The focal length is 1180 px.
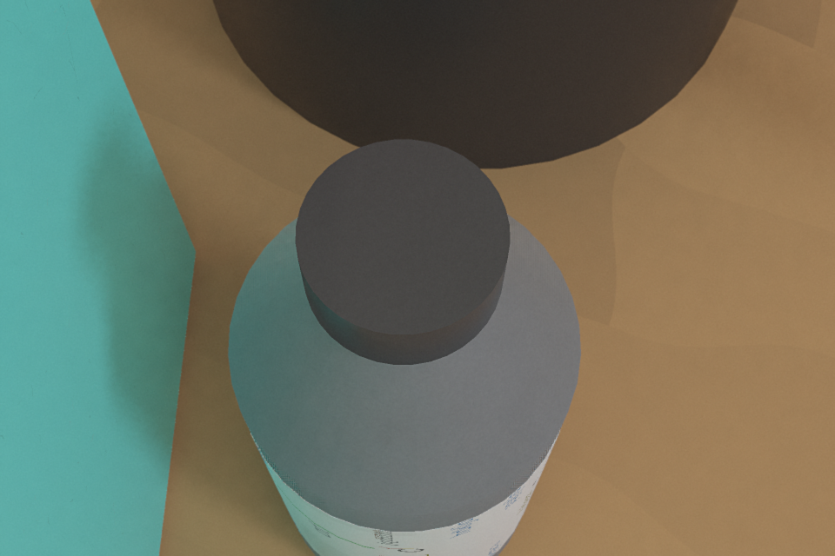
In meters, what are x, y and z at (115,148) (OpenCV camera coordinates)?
(-0.060, -0.026, 0.235)

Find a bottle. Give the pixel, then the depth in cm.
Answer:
[404, 357], 16.8 cm

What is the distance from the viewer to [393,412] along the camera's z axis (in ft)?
0.591

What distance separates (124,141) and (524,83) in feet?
0.329

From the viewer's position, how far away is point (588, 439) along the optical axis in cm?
30.3

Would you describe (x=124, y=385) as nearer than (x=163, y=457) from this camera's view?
Yes

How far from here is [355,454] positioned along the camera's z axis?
7.37 inches

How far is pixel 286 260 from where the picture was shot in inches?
7.64

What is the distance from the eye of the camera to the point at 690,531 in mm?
294

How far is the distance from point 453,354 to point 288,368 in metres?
0.028

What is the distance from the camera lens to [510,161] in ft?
1.078

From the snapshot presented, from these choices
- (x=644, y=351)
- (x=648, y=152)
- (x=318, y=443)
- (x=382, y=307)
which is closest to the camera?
(x=382, y=307)

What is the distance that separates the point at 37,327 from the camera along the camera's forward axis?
0.633 ft

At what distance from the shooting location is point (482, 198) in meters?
0.167

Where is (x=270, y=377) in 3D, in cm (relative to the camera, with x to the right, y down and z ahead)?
(-2.4, 1.6, 19.1)

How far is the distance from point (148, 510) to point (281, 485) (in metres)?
0.069

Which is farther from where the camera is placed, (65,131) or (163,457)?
(163,457)

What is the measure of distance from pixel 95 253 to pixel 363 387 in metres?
0.073
